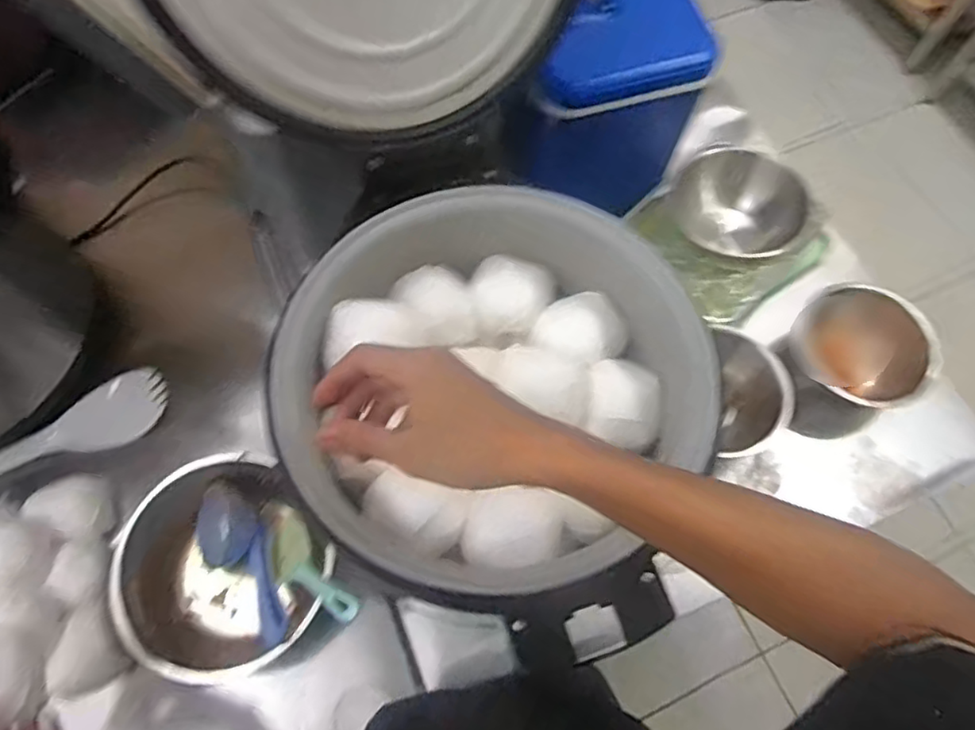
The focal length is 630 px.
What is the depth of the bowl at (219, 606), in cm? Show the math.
Edges: (110, 567), (335, 567)
Physical size: about 25.8 cm
Size in the image = 335 - 110 = 225 px
Distance from the camera = focal length * physical size / size in the image = 630 * 25.8 / 225 = 72.2 cm
